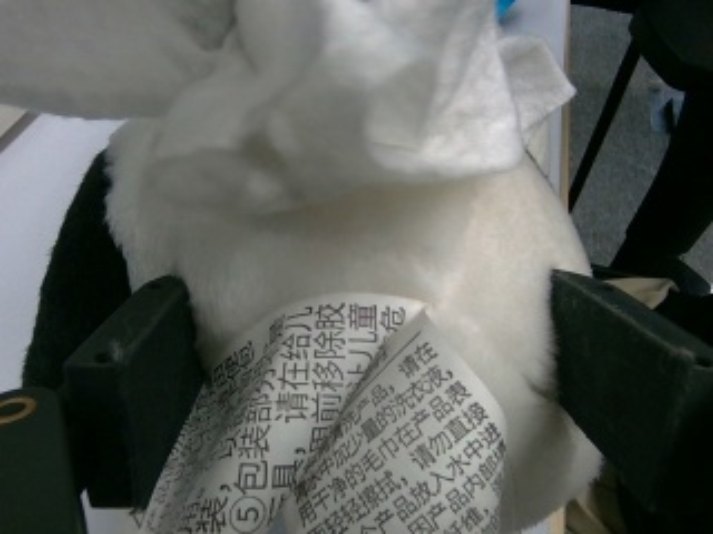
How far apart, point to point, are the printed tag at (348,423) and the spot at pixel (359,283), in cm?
2.2 cm.
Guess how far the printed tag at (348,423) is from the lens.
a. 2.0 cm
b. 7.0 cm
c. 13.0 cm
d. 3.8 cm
b
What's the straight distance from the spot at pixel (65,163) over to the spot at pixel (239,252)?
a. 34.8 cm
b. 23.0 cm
b
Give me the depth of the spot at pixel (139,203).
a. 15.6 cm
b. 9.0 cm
b
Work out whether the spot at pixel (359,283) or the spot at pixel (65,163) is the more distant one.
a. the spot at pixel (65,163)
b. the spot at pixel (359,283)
a
